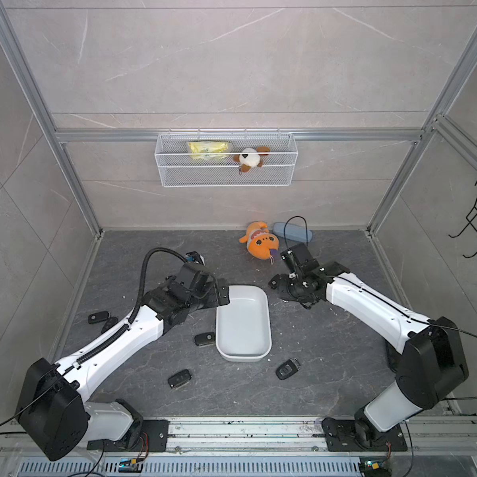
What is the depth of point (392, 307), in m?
0.510
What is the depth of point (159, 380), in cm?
84.6
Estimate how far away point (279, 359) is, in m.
0.882
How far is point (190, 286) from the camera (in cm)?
61.0
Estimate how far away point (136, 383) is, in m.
0.840
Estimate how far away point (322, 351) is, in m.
0.898
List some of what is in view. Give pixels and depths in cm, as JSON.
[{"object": "black silver car key", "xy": [284, 371], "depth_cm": 84.5}, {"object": "brown white plush dog", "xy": [246, 163], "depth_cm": 87.4}]
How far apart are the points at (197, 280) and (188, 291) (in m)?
0.032
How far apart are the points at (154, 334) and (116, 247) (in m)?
0.737
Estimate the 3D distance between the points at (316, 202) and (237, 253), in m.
0.381
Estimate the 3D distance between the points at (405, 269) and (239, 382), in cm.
76.6
